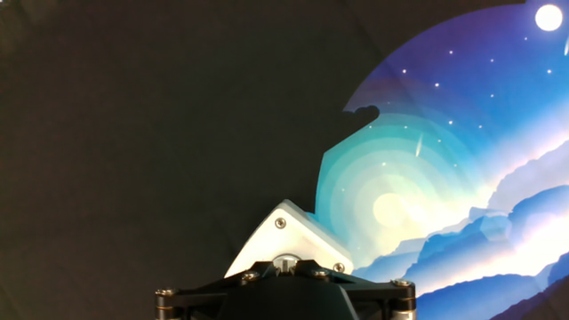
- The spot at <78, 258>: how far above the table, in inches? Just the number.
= 0.0
